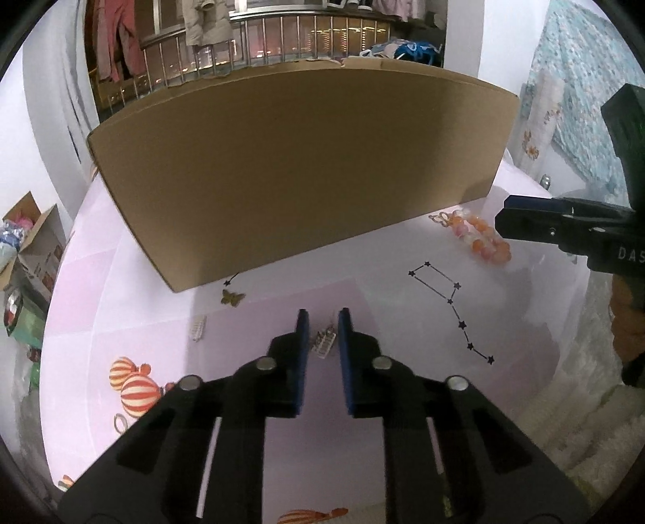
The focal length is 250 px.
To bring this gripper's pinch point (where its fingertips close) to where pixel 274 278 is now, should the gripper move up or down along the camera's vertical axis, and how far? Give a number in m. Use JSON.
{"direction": "up", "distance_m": 0.022}

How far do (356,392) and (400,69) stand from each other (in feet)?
1.152

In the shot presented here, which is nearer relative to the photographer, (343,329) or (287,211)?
(343,329)

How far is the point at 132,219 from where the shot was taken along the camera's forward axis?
95 millimetres

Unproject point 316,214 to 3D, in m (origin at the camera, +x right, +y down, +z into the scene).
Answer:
(-0.005, -0.025, 0.143)

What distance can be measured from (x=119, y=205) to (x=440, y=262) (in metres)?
0.194

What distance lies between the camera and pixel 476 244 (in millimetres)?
164

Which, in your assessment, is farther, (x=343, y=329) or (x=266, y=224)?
(x=266, y=224)

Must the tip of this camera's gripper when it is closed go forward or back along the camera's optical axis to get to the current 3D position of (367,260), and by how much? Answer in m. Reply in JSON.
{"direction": "forward", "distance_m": 0.028}

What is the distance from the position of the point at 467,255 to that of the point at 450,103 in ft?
0.350

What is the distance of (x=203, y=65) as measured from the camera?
1.428m

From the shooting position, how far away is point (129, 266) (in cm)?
15.8

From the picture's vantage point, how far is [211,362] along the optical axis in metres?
0.113

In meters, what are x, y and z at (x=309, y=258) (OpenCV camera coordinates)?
(-0.011, 0.001, 0.160)

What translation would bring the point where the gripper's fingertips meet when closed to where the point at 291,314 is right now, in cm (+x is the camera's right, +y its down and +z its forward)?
(-1.9, -0.4, 0.3)

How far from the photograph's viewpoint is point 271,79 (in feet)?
0.257

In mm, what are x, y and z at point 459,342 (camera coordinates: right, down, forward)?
(75, 47, 118)

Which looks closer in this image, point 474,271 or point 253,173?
point 253,173

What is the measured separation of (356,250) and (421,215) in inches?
2.70

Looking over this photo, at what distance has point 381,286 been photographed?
14.5cm

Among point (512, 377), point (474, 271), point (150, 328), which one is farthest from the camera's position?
point (474, 271)

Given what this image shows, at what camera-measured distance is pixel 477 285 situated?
0.143 metres

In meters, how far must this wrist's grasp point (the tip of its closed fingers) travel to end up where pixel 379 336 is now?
0.030

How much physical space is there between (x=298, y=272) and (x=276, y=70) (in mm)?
253

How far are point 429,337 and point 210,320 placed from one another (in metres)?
0.124

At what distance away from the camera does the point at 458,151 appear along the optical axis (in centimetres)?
15.0

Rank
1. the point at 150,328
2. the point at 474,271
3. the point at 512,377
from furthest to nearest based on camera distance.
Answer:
the point at 474,271, the point at 150,328, the point at 512,377
